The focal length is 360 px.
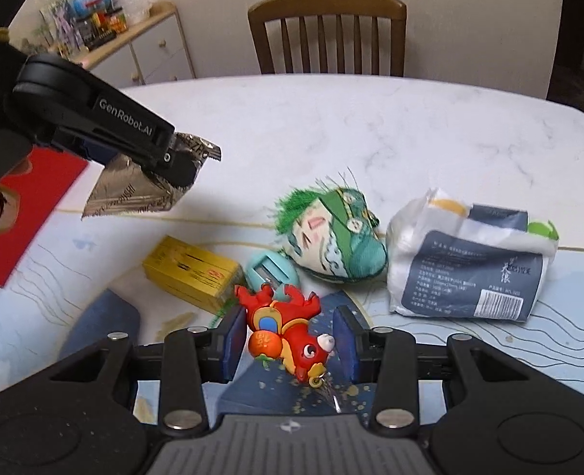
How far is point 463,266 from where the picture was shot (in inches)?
8.24

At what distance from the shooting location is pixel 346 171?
33.7 cm

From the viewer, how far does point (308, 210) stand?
0.846ft

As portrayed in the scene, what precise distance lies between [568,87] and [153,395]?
2898 millimetres

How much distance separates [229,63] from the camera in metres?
1.163

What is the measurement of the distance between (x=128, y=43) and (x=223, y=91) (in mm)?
583

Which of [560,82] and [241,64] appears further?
[560,82]

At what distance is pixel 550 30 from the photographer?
0.795 metres

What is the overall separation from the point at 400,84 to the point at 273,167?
0.234 meters

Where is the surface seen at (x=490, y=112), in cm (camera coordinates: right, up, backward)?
(24.8, 15.3, -38.3)

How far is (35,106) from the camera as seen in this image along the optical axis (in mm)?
125

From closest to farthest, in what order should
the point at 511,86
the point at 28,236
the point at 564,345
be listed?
the point at 564,345
the point at 28,236
the point at 511,86

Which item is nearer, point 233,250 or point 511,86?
point 233,250

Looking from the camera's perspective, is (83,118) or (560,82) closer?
(83,118)

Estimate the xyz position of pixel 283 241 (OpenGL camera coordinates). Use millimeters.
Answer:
(-7, -3, -288)

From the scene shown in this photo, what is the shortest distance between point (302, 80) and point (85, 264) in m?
0.376

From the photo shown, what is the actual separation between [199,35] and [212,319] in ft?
3.824

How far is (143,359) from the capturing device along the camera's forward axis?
85 mm

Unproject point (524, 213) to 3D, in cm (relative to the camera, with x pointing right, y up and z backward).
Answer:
(14.8, 1.4, -19.6)

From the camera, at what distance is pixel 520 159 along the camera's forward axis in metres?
0.320

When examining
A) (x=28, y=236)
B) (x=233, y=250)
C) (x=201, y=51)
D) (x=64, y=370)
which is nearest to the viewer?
(x=64, y=370)

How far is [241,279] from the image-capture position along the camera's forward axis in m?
0.249

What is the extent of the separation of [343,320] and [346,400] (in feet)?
0.319
